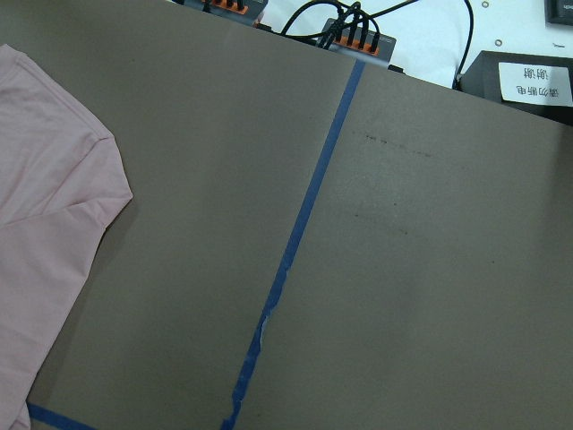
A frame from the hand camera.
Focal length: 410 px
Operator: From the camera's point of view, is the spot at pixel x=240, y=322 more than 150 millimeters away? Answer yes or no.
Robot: Yes
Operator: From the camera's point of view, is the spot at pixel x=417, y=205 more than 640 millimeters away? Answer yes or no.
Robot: No
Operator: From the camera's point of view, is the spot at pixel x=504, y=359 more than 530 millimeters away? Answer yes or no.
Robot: No
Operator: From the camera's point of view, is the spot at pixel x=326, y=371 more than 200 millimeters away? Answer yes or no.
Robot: Yes
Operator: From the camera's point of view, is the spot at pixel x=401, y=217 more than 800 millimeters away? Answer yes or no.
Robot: No
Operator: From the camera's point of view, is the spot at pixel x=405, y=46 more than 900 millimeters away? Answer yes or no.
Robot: No
